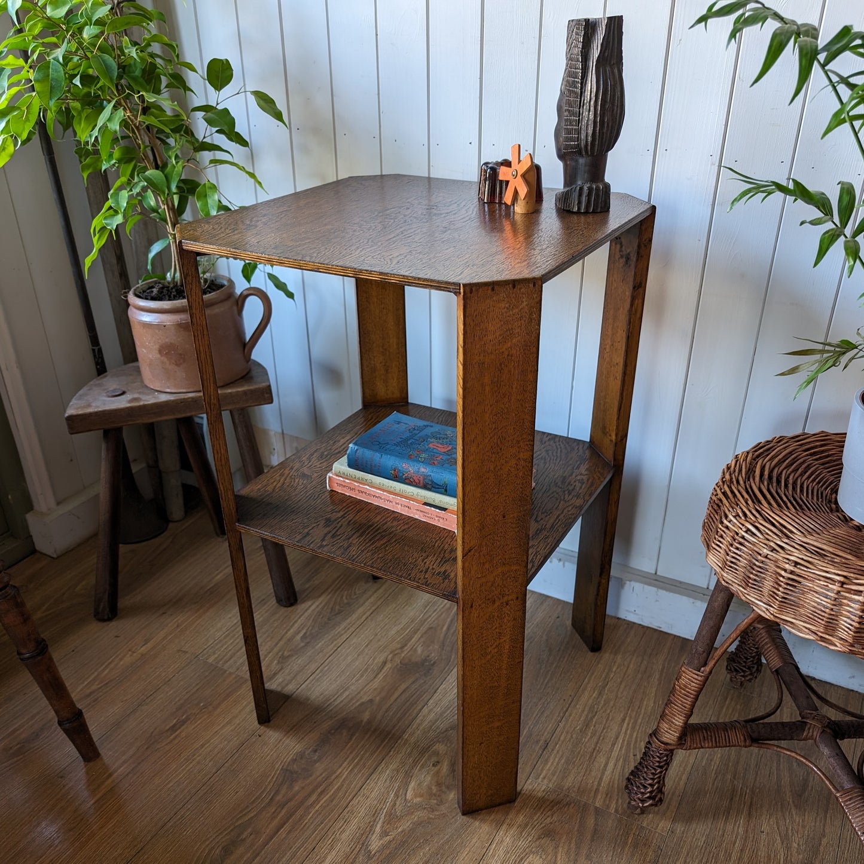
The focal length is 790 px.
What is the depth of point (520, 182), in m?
1.158
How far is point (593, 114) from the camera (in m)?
1.114
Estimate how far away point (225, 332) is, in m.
1.539
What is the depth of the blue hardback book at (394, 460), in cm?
132.2
